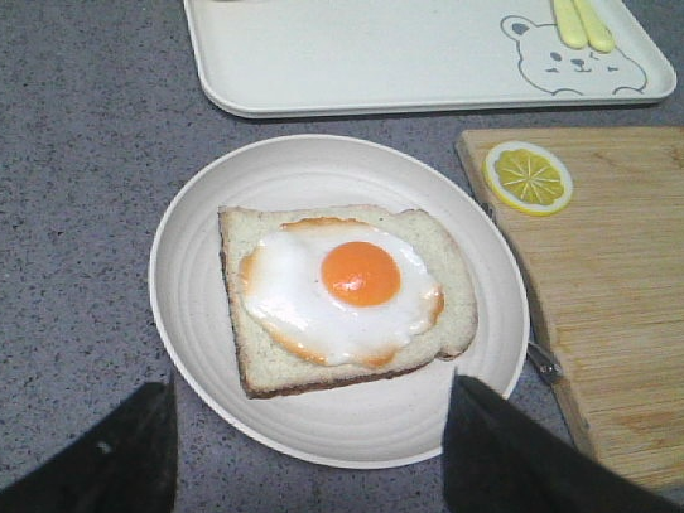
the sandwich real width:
5.3 in
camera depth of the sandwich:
12.3 in
